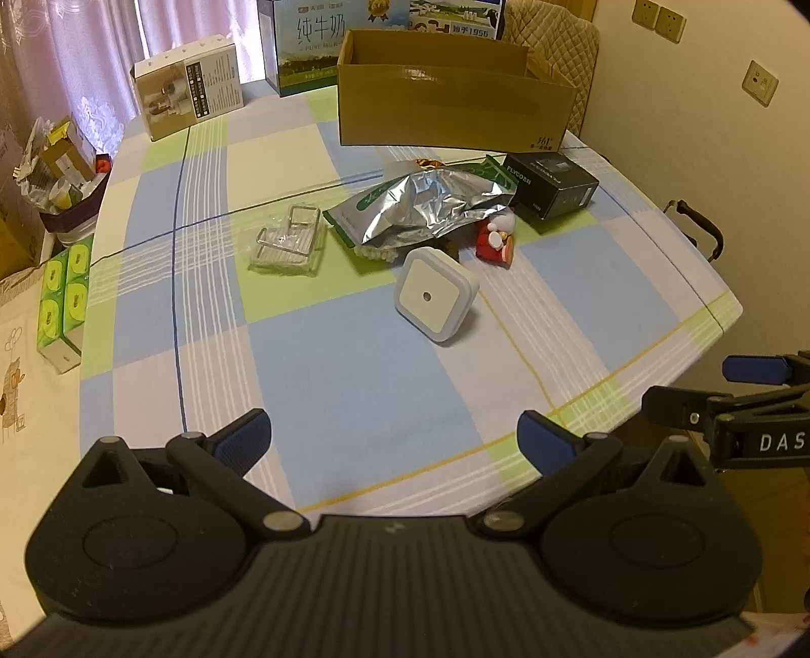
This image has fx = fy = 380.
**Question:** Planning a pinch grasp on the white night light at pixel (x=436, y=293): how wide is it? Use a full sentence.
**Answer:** The width of the white night light at pixel (x=436, y=293) is 69 millimeters.

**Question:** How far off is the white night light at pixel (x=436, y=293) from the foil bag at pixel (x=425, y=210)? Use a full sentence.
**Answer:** The segment joining the foil bag at pixel (x=425, y=210) and the white night light at pixel (x=436, y=293) has a length of 103 millimeters.

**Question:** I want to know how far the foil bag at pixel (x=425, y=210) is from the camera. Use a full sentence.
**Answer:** The foil bag at pixel (x=425, y=210) appears at a camera distance of 366 millimeters.

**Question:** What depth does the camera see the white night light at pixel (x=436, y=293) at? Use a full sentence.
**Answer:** In camera coordinates, the white night light at pixel (x=436, y=293) has a depth of 313 millimeters.

